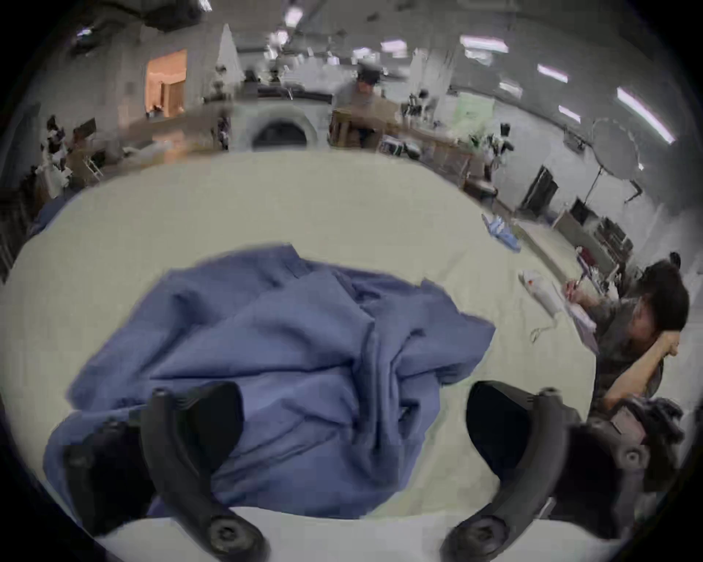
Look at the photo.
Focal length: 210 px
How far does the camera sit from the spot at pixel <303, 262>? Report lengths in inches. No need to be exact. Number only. 9
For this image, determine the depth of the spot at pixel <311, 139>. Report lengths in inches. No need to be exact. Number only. 42
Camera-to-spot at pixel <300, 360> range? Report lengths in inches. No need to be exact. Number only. 6
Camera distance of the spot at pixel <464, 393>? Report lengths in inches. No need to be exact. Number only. 7
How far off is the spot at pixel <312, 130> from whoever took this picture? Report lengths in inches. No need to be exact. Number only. 40
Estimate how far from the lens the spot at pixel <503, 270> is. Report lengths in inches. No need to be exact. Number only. 15
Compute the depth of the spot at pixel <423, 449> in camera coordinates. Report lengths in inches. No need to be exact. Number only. 6
